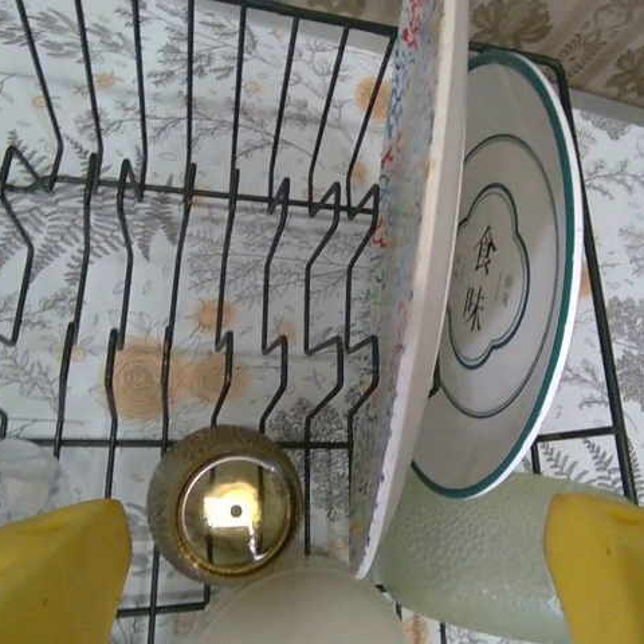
To set a sponge in the same half of the image as the green-ringed plate at (495, 282), should the robot put it in the right or left half?
Answer: Right.
Does the green-ringed plate at (495, 282) lie within pixel columns 0 to width / 2?
Answer: No.
